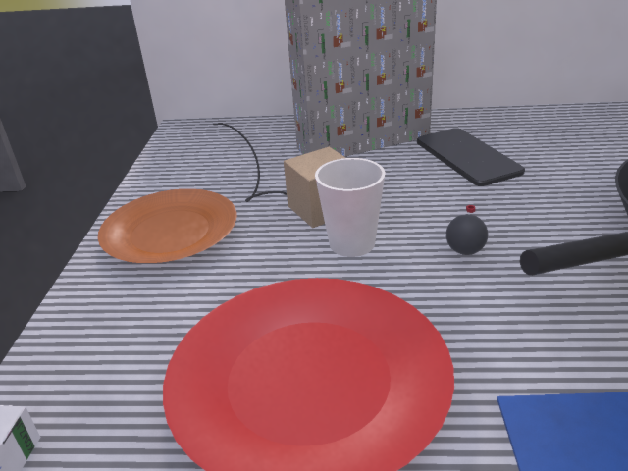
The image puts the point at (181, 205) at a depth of 741 mm.
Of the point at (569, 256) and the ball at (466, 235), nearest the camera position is the point at (569, 256).
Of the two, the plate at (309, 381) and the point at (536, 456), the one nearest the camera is the point at (536, 456).
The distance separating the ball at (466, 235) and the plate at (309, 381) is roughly 228 mm.
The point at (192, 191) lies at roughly 753 mm from the camera.
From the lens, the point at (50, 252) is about 1838 mm away.
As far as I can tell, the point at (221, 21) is 908 mm from the camera.
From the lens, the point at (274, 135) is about 918 mm away.
